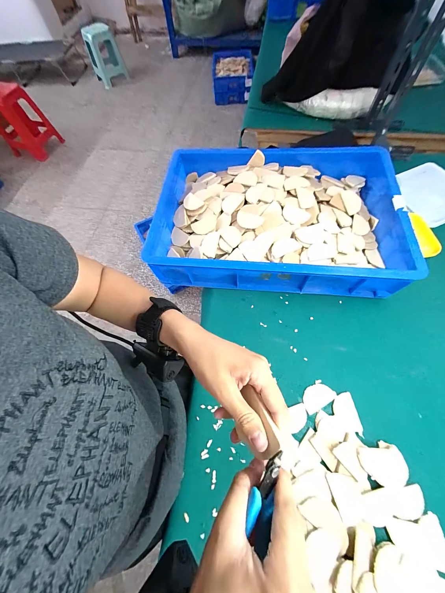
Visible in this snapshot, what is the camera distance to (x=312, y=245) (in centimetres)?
51.7

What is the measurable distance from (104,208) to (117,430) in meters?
2.05

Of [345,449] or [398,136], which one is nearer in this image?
[345,449]

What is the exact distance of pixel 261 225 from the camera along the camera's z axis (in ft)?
1.78

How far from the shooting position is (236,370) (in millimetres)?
204

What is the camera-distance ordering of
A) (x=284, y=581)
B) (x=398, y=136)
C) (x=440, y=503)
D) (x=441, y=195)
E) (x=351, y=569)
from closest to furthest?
1. (x=284, y=581)
2. (x=351, y=569)
3. (x=440, y=503)
4. (x=441, y=195)
5. (x=398, y=136)

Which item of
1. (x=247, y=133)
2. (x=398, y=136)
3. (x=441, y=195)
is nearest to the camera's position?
(x=441, y=195)

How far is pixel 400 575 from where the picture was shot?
0.34 m

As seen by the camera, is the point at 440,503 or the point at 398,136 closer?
the point at 440,503

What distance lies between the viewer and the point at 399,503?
1.250 feet

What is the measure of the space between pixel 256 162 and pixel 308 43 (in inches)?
18.43

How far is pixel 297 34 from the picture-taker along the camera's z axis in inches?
33.70

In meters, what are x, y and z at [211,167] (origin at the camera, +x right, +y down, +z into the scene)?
(-0.035, -0.413, 0.711)

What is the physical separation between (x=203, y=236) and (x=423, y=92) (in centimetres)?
120.6

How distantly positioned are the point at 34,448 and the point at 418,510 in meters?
0.58

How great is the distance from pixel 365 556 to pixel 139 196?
2166 millimetres

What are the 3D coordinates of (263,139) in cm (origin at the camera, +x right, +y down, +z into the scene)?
(18.2, -69.9, 98.9)

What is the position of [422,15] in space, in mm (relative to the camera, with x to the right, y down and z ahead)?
(545, -766, 603)

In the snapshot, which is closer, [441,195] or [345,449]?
[345,449]

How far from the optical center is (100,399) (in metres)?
0.18

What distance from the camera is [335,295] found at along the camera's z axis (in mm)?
556

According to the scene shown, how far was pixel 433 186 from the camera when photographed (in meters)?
0.70

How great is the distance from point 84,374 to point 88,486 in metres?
0.08
